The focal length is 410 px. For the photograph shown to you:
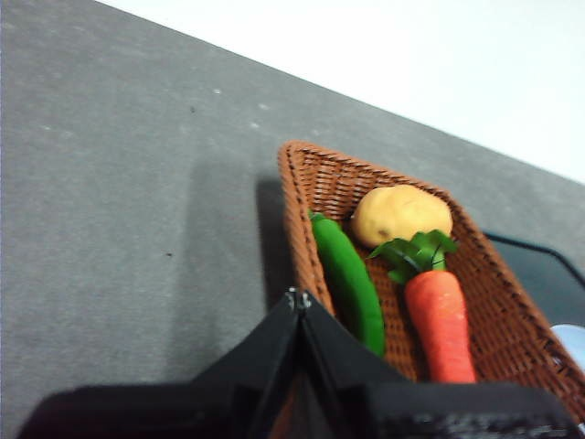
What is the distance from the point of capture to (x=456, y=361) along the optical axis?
0.26m

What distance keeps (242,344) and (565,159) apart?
109.6cm

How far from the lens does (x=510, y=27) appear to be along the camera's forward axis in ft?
2.46

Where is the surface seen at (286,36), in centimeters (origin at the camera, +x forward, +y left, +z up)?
(70.9, 2.2, 31.3)

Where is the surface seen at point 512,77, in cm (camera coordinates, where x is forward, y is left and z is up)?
(81.8, -41.7, 28.0)

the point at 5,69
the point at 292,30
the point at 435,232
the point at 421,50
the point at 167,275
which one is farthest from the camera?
the point at 421,50

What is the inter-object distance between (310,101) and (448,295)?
463 millimetres

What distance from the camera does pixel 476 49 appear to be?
771mm

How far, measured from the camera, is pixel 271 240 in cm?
35.2

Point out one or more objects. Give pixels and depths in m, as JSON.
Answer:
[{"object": "potato", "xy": [402, 214], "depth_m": 0.347}, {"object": "wicker basket", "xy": [302, 214], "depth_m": 0.281}, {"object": "carrot", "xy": [438, 316], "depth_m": 0.288}, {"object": "green vegetable", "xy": [347, 278], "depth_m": 0.290}]

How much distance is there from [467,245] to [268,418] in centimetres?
34.0

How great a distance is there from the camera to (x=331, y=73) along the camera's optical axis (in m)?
0.76

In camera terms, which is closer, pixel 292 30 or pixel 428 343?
pixel 428 343

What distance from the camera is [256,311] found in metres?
0.28

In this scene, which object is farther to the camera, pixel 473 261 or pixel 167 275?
pixel 473 261

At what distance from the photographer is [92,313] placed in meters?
0.23

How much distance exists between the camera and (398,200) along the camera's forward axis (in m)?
0.35

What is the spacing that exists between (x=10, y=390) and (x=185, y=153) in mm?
258
